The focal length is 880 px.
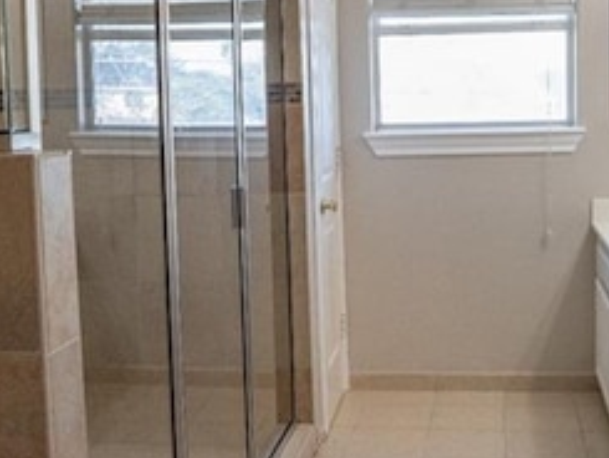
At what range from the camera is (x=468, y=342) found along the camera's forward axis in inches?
161

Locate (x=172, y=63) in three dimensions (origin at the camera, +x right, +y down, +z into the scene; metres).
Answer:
(-0.35, -0.45, 2.40)

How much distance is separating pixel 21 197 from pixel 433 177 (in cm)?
270

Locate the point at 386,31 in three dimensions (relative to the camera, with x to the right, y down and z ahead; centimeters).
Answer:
(38, -90, 394)

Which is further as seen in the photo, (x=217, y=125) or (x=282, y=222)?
(x=282, y=222)

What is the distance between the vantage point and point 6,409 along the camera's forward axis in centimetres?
156

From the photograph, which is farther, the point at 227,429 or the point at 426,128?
the point at 426,128

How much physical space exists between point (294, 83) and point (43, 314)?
6.60 feet

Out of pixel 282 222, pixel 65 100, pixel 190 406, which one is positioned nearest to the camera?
pixel 65 100

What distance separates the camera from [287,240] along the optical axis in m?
3.48

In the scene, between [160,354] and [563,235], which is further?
[563,235]

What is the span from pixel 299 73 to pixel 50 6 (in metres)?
1.42

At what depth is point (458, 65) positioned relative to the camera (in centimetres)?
391

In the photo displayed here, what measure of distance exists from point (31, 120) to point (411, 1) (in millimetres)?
2636

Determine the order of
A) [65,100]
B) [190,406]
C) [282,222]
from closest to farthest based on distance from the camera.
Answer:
[65,100] → [190,406] → [282,222]

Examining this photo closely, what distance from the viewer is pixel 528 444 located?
3510 millimetres

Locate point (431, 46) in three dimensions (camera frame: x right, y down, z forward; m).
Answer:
(0.58, -0.83, 3.93)

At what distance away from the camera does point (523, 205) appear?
3.92 meters

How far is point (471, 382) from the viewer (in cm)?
409

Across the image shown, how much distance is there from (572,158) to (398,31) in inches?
38.2

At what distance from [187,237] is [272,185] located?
33.4 inches

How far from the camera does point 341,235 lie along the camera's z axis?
4.06m

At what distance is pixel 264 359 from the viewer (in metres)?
3.35
